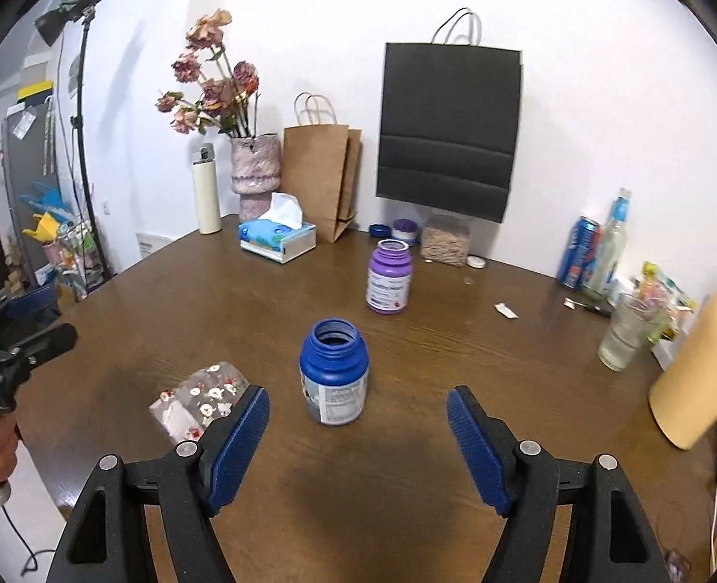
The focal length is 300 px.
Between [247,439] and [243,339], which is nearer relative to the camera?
[247,439]

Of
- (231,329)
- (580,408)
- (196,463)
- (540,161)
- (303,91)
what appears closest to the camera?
(196,463)

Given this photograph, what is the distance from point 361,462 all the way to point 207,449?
0.21 m

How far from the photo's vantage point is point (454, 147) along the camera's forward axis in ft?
1.48

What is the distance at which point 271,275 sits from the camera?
0.52 metres

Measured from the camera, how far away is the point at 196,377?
0.24 m

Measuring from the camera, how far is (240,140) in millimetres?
603

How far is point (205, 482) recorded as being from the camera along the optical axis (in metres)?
0.06

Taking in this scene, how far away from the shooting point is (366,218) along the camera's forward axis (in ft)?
2.36

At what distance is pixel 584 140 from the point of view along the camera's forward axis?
426 millimetres

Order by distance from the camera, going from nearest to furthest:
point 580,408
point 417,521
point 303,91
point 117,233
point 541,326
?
point 417,521 → point 580,408 → point 541,326 → point 303,91 → point 117,233

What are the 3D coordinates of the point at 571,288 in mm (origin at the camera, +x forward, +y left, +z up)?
(543, -479, 15)

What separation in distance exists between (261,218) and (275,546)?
592mm

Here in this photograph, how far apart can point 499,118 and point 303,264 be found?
0.45 m

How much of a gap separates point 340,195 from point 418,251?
212 millimetres

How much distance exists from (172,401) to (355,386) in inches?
6.42

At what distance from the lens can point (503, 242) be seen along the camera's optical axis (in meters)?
0.62

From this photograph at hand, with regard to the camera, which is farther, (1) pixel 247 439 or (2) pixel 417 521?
(2) pixel 417 521

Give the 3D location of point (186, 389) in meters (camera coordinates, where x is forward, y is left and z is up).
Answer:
(0.220, 0.152, -0.085)

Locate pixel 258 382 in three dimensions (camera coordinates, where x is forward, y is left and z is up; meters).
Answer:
(0.312, 0.114, -0.102)

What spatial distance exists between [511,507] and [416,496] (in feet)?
0.66

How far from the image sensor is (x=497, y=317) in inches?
17.64
